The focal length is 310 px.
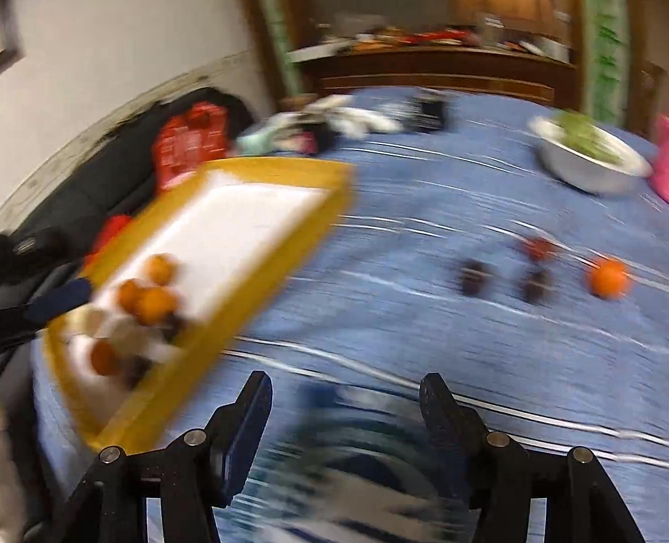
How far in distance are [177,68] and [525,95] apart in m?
1.584

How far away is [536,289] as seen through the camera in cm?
17.7

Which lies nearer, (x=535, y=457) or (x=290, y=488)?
(x=535, y=457)

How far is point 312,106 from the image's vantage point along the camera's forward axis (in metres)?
0.385

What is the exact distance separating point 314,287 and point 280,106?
1719 mm

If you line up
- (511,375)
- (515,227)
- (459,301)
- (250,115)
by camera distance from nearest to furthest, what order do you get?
(511,375) → (459,301) → (515,227) → (250,115)

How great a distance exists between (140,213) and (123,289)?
975 millimetres

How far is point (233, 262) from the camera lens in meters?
0.279

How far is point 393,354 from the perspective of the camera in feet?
0.580

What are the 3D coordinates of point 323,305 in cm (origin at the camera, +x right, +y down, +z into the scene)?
(-0.8, 2.4, 21.2)

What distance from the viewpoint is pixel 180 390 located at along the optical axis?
0.168 metres

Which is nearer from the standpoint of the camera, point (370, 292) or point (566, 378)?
point (566, 378)

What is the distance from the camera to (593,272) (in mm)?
169

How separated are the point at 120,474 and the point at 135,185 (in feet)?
4.173

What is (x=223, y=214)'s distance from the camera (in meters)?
0.351

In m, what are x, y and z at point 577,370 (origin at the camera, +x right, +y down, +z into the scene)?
(0.148, 0.057, 0.136)

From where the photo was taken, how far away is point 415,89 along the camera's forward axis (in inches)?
23.64

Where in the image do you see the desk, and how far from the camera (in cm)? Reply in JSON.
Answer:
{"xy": [398, 303], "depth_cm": 20.1}
